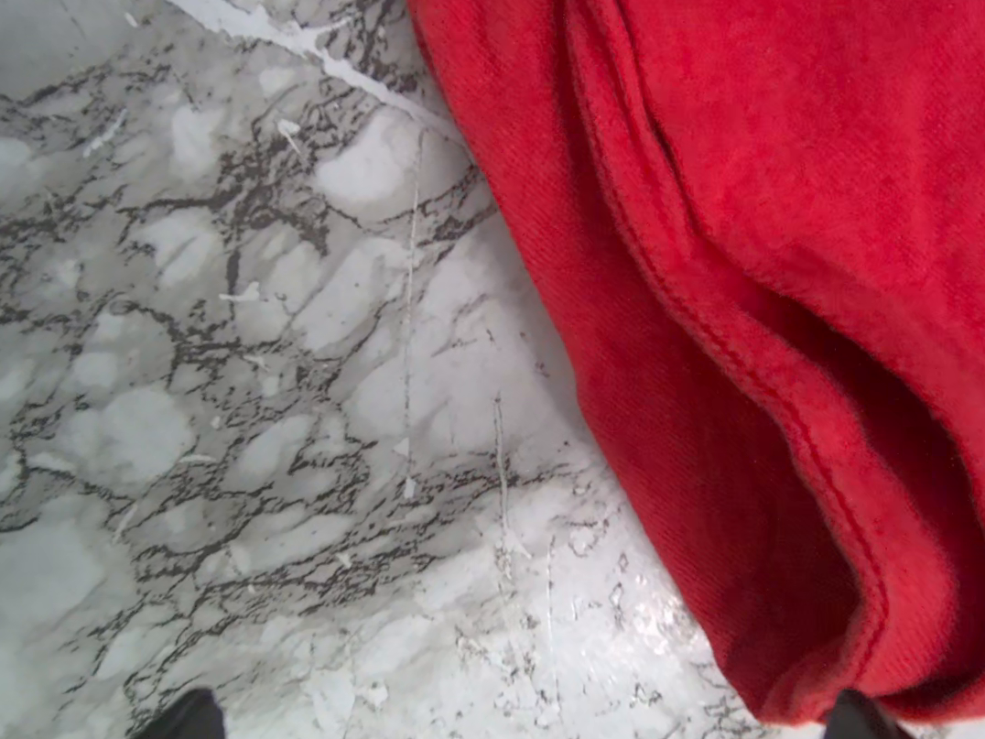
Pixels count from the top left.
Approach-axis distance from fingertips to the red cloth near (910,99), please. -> 87 mm
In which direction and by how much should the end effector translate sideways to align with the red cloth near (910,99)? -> Right 89 mm
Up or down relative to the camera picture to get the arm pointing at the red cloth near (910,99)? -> Up
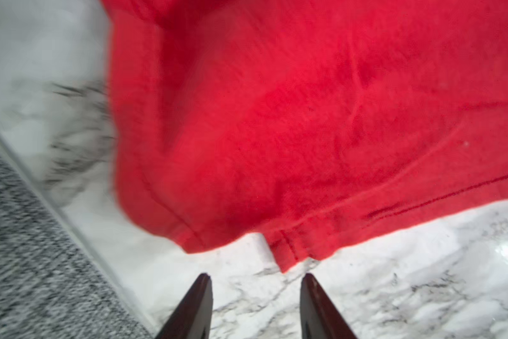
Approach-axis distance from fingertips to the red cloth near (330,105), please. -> 40 mm
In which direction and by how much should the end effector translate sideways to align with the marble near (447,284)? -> Right 142 mm
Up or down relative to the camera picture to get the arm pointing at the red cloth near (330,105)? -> Up
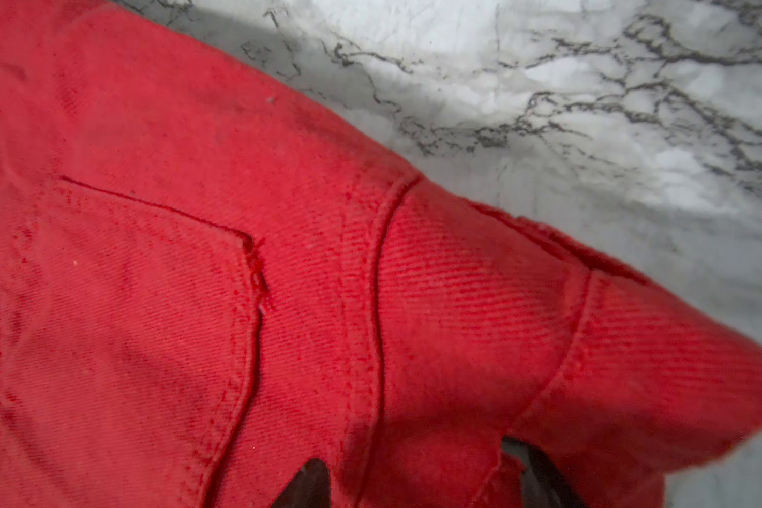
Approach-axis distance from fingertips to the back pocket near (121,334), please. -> 33 mm
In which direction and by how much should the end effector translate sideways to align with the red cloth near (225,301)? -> Left 60 mm
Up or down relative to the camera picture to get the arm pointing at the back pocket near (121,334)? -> Up
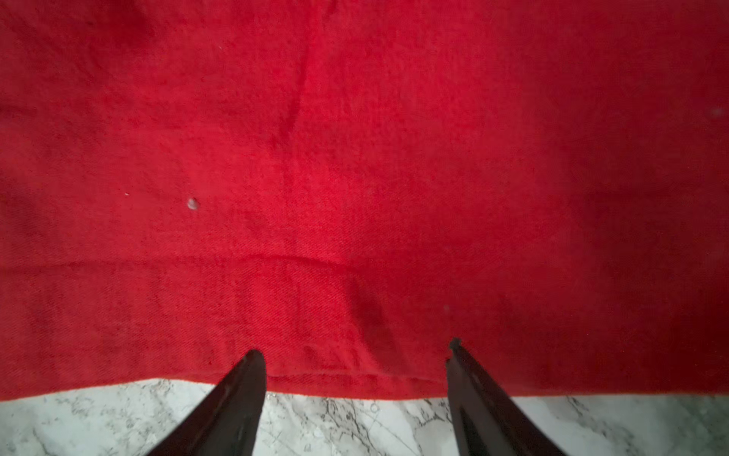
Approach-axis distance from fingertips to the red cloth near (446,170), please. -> 61 mm
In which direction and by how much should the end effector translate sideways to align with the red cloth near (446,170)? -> Right 44 mm
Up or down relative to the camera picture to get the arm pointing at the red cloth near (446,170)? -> Up
